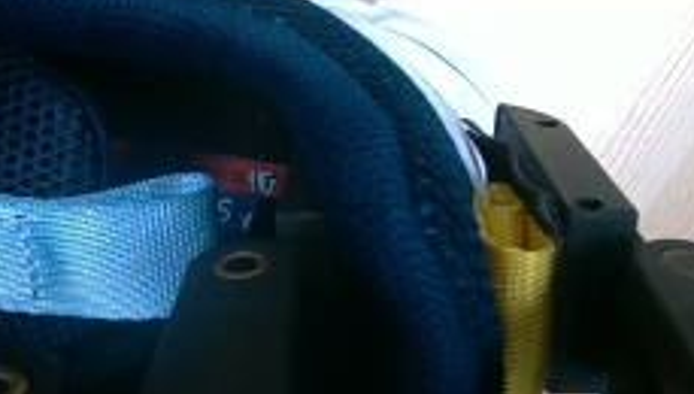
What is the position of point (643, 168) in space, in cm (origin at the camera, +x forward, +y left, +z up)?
(16.9, -7.8, 0.8)

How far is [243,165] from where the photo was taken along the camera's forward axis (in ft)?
0.360

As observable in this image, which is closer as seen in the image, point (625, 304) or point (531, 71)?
point (625, 304)

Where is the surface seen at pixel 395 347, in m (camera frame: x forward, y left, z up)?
(0.075, -0.006, -0.017)

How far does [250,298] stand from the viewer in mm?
74

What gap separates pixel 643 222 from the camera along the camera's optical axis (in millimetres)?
172

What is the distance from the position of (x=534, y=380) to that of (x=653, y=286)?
2.2 centimetres

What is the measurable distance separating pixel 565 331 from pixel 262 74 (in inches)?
2.07

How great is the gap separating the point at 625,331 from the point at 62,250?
0.080 metres

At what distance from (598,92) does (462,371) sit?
0.113 m

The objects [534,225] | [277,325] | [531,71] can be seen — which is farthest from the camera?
[531,71]

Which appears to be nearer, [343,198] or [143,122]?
[343,198]

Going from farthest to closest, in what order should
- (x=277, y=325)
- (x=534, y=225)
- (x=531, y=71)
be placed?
(x=531, y=71) > (x=534, y=225) > (x=277, y=325)

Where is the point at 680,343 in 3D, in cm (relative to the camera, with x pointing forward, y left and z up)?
(6.4, -3.3, -1.5)

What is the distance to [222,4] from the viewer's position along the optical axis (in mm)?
89

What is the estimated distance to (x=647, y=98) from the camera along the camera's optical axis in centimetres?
16.5

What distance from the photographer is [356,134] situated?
0.083m

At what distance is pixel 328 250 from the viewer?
83 millimetres

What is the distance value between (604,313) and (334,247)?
0.118 ft

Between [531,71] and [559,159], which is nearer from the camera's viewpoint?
[559,159]

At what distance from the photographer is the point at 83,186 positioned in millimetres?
100

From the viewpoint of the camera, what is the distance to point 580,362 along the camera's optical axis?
0.087 metres
